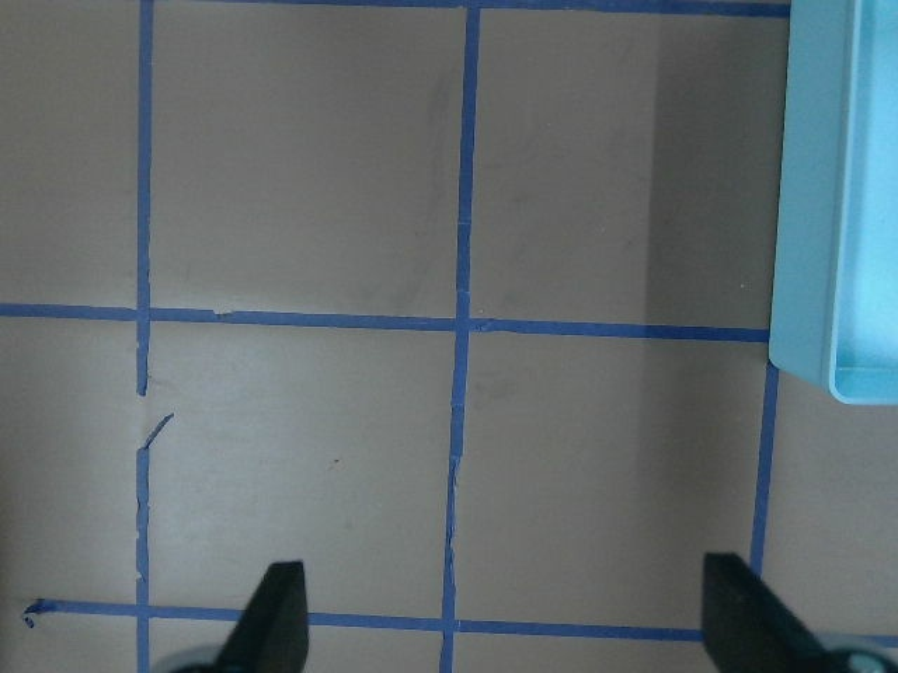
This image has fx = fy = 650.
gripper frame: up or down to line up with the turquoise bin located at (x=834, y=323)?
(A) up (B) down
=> A
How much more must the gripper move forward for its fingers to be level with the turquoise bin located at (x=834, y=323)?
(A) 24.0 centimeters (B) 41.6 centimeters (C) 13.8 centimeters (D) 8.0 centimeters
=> A
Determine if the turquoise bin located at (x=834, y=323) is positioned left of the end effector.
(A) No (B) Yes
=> A
